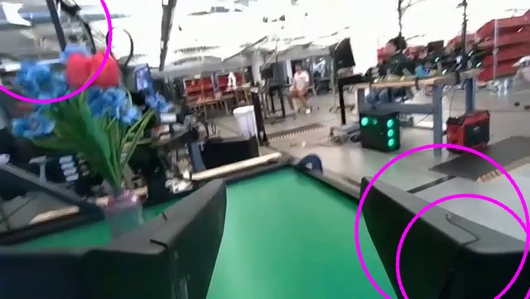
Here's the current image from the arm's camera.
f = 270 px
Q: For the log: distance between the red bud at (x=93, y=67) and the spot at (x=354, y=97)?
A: 4.7 m
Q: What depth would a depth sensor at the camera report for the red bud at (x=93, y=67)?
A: 0.4 m
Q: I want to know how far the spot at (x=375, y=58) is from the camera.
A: 4.0 m
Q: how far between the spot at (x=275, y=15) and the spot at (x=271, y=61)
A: 0.8 m
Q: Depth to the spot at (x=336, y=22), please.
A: 5.0 m
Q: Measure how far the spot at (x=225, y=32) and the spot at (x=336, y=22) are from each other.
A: 2.1 m
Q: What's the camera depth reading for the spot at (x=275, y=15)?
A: 5.0 m
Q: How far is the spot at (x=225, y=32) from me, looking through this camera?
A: 5.0 m
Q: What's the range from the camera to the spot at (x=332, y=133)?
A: 4.6 m
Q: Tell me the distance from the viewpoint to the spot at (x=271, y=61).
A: 5.2 m
